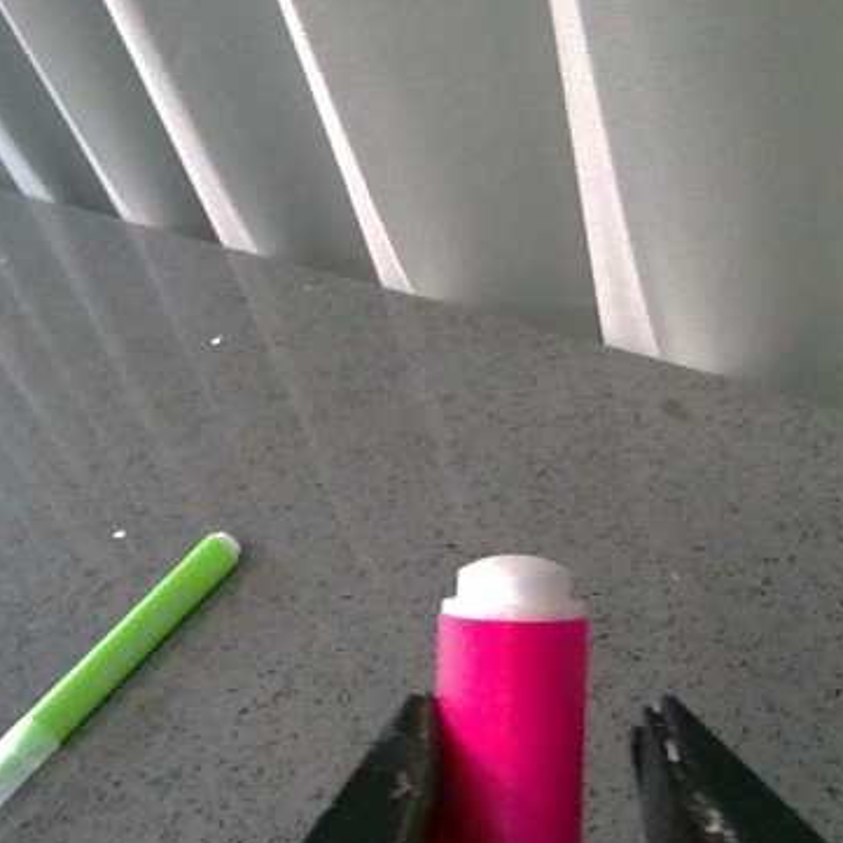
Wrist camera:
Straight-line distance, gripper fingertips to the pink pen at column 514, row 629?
1.7 centimeters.
